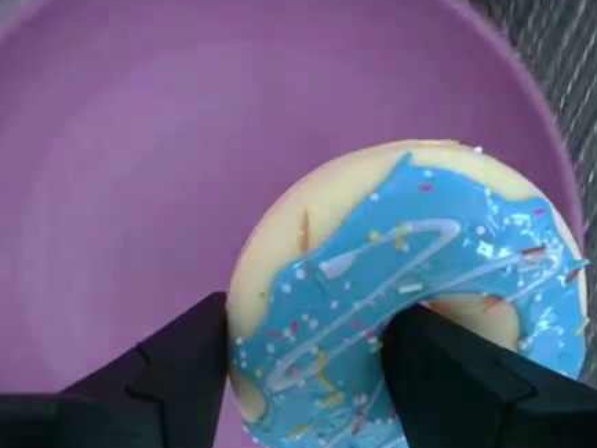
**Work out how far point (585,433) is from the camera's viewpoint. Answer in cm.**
4.6 cm

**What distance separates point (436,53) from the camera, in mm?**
126 mm

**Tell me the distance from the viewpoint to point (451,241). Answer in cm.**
8.4 cm

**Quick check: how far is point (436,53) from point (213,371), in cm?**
10.2 cm

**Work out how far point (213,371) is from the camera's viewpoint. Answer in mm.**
84 mm

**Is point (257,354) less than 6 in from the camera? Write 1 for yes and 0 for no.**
1

